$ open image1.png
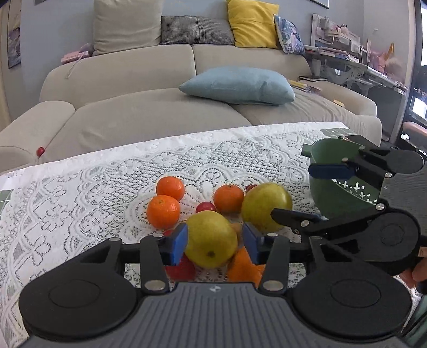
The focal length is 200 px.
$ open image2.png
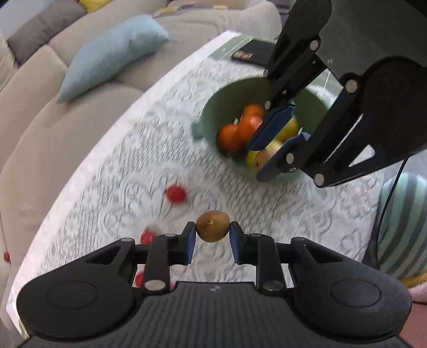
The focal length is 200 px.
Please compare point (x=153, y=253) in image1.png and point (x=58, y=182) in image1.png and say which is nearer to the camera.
Point (x=153, y=253) in image1.png.
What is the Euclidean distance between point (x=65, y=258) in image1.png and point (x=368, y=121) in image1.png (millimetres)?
1373 mm.
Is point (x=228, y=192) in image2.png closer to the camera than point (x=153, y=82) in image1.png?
Yep.
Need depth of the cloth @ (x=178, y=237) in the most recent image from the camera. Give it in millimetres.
119 mm.
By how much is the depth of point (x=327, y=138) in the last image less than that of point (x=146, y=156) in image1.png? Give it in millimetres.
321 mm.
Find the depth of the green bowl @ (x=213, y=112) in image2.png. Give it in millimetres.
308 mm.
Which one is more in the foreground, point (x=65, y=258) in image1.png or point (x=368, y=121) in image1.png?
Point (x=65, y=258) in image1.png.
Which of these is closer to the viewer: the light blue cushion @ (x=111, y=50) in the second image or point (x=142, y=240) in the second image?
Point (x=142, y=240) in the second image.
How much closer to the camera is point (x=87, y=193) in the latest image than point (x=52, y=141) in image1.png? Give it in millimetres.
175 mm.
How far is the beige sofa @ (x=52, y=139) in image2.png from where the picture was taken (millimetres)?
487 mm.
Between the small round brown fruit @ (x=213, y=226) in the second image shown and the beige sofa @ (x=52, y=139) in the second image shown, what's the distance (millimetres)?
637 mm.
